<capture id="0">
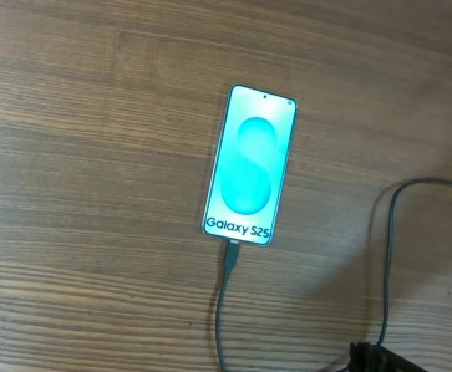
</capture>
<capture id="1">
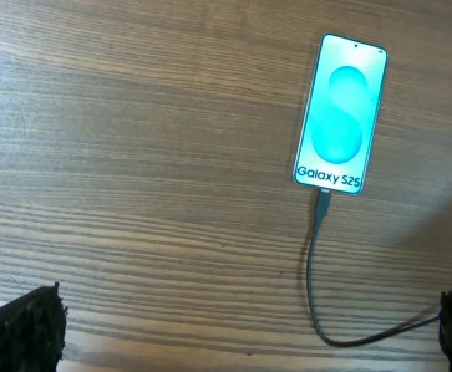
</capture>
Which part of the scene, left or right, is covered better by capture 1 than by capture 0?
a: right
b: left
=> b
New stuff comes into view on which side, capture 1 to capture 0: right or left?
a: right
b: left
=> a
